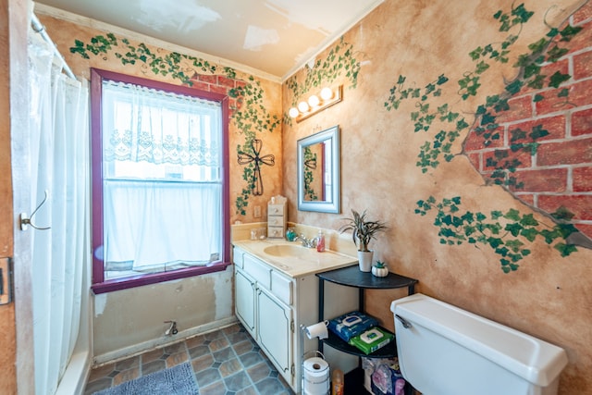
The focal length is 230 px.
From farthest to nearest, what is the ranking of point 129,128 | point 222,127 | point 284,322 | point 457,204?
1. point 222,127
2. point 129,128
3. point 284,322
4. point 457,204

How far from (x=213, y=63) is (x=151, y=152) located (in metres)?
1.01

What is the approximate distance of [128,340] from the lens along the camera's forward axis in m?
1.83

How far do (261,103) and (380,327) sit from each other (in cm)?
221

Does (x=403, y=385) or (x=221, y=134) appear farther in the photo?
(x=221, y=134)

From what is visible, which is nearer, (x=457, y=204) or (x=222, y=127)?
(x=457, y=204)

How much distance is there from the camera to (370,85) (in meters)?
1.57

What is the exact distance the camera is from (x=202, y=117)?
83.4 inches

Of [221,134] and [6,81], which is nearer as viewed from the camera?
[6,81]

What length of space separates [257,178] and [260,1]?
1.41 m

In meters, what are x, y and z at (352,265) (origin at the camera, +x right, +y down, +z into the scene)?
(0.38, 0.46, 1.57)

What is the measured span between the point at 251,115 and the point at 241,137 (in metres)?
0.25

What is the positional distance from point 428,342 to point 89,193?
7.54 feet

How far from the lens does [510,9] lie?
96cm

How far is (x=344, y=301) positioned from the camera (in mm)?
1545

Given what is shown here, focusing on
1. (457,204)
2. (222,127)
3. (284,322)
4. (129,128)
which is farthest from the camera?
(222,127)

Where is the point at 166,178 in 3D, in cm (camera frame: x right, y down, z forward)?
(-109, -16, 196)

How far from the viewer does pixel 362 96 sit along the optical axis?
1.62m

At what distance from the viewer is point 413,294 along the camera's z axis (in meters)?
1.30

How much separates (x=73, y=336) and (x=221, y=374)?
101cm

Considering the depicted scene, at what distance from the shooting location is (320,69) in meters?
1.98

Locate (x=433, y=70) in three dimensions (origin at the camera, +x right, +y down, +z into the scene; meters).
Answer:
(0.73, -0.67, 1.23)

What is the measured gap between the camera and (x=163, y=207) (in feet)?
6.44
